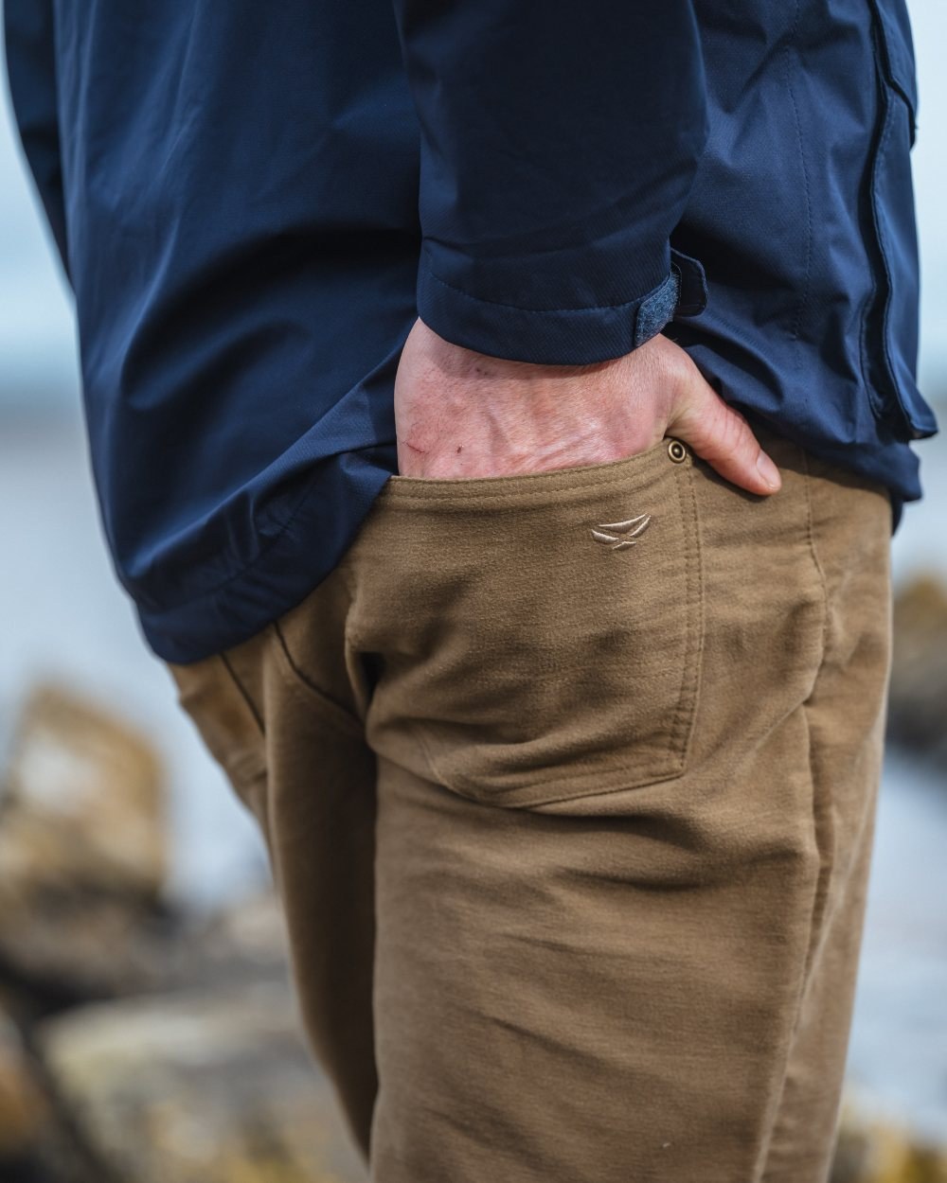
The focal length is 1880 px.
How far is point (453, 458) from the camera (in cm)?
75.6
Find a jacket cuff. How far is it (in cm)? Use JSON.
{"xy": [562, 325], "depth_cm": 72.9}
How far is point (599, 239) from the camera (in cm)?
71.7
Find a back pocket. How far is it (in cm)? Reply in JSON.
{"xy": [535, 628], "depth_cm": 76.3}
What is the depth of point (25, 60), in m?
0.962
